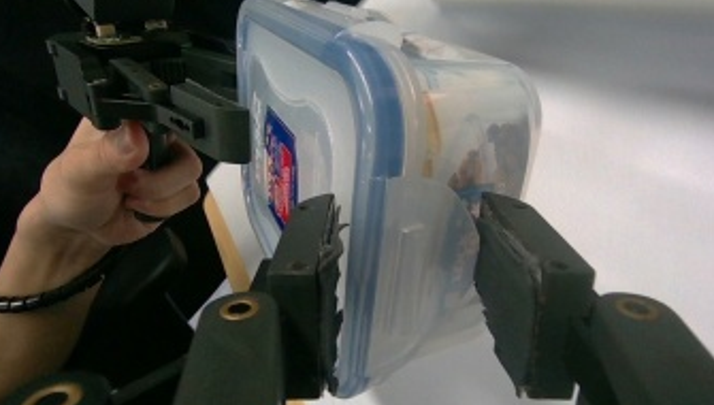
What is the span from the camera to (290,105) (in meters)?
0.150

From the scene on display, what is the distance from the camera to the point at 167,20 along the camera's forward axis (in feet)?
0.835

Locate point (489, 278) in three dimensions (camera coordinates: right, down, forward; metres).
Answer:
(0.027, 0.015, 0.093)

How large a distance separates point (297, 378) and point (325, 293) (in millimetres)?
15

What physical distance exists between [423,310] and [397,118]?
0.048 m

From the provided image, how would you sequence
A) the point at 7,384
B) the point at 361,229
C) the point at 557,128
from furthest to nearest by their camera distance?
the point at 7,384 > the point at 557,128 > the point at 361,229

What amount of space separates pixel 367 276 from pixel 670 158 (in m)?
0.160

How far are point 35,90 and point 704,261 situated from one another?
119.4 centimetres

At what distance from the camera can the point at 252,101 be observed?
18.6cm

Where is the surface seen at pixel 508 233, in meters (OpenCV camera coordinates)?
(0.029, 0.006, 0.087)

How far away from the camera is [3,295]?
32.5cm

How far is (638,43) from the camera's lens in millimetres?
226

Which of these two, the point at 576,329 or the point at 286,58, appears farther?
the point at 286,58

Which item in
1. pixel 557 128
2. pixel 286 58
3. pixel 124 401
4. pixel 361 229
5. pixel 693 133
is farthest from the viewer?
pixel 557 128

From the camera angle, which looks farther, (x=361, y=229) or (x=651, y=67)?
(x=651, y=67)

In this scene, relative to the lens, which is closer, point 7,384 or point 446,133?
point 446,133

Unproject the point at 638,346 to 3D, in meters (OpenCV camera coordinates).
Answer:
(0.037, 0.019, 0.060)

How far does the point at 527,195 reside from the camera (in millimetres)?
224

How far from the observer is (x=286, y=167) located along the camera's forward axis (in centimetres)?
16.5

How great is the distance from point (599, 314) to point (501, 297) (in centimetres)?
2.1

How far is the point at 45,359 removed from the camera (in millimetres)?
358

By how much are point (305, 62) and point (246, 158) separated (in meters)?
0.074

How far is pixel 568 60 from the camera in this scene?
25.2cm
